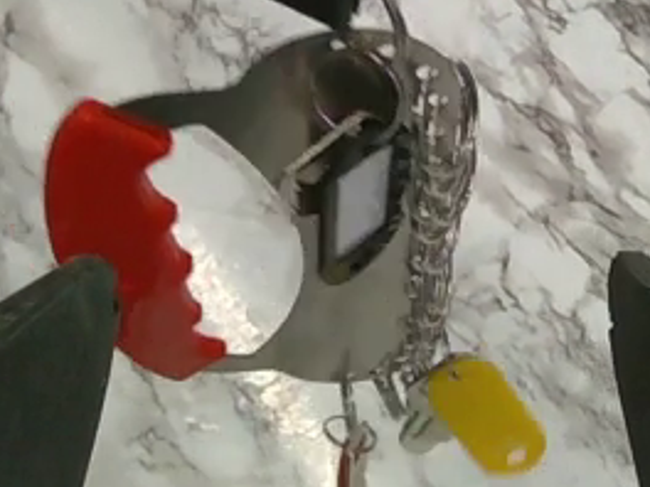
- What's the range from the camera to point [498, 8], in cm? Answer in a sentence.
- The estimated depth of point [498, 8] from the camera is 51.4 cm.
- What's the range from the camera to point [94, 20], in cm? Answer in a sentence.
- The estimated depth of point [94, 20] from the camera is 50.7 cm.
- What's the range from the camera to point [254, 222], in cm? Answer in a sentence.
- The estimated depth of point [254, 222] from the camera is 45.3 cm.
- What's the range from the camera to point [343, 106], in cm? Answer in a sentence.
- The estimated depth of point [343, 106] from the camera is 16.8 cm.
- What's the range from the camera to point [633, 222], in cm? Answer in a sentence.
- The estimated depth of point [633, 222] from the camera is 45.4 cm.
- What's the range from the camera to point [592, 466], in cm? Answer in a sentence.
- The estimated depth of point [592, 466] from the camera is 40.2 cm.
